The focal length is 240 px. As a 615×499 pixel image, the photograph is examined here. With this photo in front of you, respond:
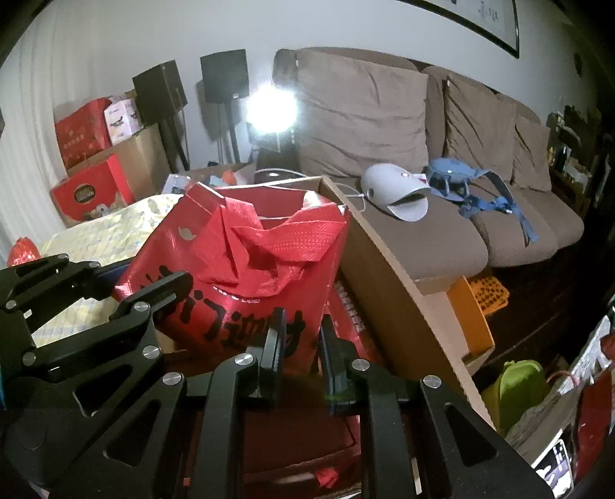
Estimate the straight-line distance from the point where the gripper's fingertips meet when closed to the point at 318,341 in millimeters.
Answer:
26

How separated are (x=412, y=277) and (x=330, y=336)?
505 millimetres

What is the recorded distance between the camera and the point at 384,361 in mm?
226

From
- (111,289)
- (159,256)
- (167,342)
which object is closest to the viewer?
(111,289)

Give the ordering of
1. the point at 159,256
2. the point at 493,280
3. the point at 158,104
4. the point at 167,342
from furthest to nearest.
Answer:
1. the point at 493,280
2. the point at 158,104
3. the point at 167,342
4. the point at 159,256

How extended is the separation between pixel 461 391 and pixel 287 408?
12.4 cm

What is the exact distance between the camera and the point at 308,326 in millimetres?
115

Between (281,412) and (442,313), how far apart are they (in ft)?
2.098

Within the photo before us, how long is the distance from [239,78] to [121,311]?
96.5 cm

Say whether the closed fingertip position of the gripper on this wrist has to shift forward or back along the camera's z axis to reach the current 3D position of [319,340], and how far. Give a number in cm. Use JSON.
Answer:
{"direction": "back", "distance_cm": 2.5}

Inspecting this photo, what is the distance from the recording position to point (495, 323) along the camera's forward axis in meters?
0.703

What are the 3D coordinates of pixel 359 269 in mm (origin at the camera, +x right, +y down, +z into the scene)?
(68, 17, 272)

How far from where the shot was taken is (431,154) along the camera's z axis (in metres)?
0.868

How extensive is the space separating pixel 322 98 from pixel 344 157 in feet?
0.753

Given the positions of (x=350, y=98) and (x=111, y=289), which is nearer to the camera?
(x=111, y=289)

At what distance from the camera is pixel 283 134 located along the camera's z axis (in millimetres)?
512

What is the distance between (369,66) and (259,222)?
0.897m

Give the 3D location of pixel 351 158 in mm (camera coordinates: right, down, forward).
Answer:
(168, -325, 744)

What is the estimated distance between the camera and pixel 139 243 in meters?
0.292

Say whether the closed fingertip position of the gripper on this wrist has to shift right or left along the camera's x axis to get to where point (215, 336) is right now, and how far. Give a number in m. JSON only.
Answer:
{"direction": "left", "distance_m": 0.057}

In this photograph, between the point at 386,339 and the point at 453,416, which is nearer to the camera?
the point at 453,416

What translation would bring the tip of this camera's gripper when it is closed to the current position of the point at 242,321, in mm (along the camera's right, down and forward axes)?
(-40, 8, 20)

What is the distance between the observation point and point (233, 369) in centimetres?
7.1

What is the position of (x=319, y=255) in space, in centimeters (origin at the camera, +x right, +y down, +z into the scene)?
(1.1, 0.1, 13.6)

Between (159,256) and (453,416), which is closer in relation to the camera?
(453,416)

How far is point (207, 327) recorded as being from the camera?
0.139 m

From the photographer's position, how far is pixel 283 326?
10.5 cm
